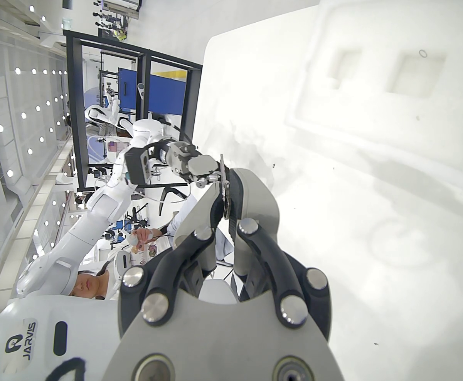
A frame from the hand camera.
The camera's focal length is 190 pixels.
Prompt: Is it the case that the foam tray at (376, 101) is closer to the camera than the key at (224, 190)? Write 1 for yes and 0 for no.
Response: 0

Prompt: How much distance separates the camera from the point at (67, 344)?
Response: 337 mm.

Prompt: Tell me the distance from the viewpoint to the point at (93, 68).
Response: 3780 mm.

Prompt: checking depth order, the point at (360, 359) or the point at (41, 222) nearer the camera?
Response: The point at (360, 359).

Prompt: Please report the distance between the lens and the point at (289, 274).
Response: 68 mm.

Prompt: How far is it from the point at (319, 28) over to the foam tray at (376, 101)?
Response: 153 mm.

